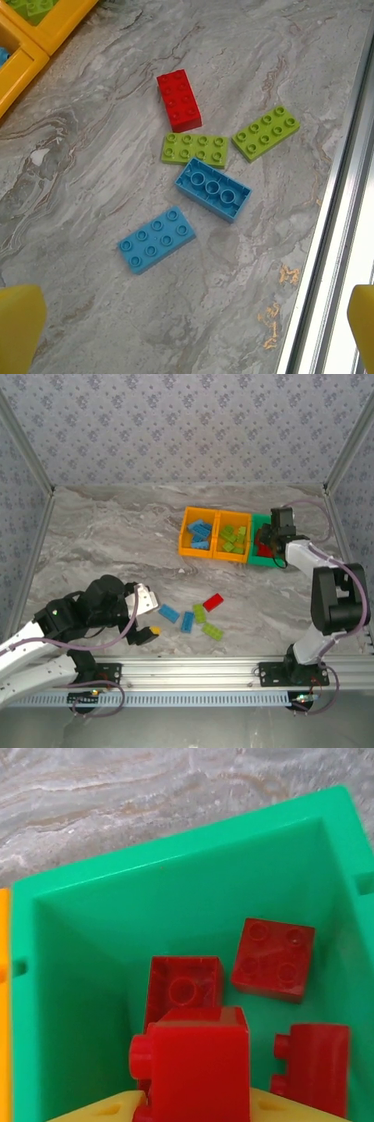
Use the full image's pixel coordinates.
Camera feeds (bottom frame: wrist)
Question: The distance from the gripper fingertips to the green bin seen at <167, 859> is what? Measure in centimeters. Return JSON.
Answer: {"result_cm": 7.7}

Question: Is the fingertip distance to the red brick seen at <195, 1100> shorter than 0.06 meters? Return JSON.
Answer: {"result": true}

